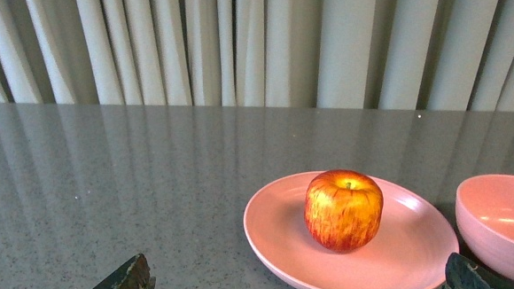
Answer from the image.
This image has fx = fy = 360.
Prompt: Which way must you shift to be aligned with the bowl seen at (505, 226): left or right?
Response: Right

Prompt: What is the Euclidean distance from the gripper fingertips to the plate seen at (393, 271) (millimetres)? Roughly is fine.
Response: 240 millimeters

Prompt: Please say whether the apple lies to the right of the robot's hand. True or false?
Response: True

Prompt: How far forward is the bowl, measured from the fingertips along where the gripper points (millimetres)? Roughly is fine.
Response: 212 millimeters

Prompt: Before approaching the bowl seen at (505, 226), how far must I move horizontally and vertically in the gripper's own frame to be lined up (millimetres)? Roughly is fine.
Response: Right 245 millimeters and down 148 millimeters

